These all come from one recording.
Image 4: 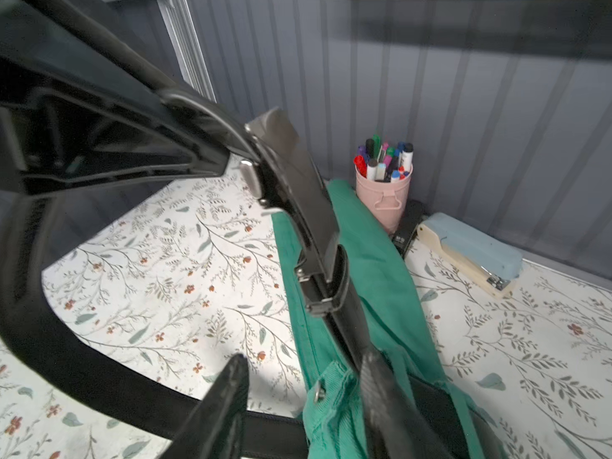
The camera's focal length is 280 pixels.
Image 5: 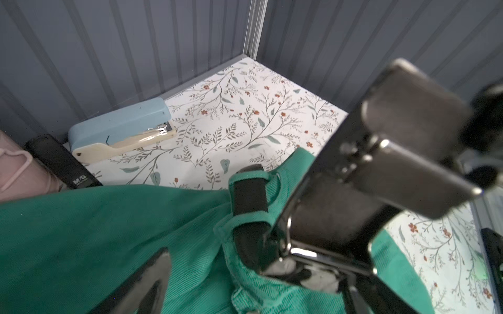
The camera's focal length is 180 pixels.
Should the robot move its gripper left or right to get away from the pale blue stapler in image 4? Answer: left
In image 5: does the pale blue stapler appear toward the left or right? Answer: left
